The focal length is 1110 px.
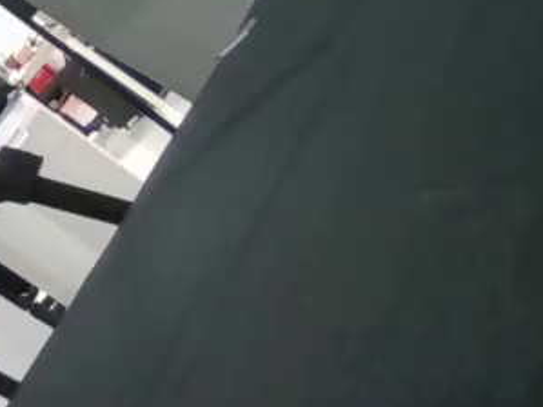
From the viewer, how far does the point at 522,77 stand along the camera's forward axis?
1.117ft

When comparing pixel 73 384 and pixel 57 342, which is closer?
pixel 73 384

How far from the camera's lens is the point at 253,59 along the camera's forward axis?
2.458 feet

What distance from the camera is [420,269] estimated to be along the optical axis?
31.4 cm

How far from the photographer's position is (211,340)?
0.43 m

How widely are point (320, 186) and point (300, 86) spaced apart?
152mm

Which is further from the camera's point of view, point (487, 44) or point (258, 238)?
point (258, 238)

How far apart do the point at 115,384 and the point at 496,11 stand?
0.792 feet

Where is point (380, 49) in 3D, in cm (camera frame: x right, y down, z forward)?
(4.9, -6.9, 49.5)

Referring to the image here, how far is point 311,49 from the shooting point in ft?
2.01

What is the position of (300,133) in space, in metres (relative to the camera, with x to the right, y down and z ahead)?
(0.014, -0.033, 0.520)

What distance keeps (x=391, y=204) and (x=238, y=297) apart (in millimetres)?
98

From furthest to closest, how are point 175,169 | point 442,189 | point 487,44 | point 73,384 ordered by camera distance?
1. point 175,169
2. point 73,384
3. point 487,44
4. point 442,189

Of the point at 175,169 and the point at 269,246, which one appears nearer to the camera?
the point at 269,246

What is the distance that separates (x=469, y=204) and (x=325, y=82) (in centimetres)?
23.7

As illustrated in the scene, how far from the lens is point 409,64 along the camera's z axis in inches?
17.53

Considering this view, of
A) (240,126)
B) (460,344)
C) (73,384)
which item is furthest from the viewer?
(240,126)

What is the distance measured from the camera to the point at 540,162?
0.963 ft

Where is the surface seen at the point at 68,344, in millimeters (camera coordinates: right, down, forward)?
(-117, 81, 651)

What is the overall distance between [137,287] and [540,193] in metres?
0.35

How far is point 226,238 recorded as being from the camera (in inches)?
20.13

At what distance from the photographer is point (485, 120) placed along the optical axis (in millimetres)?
342

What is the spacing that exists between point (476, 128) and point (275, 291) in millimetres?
104
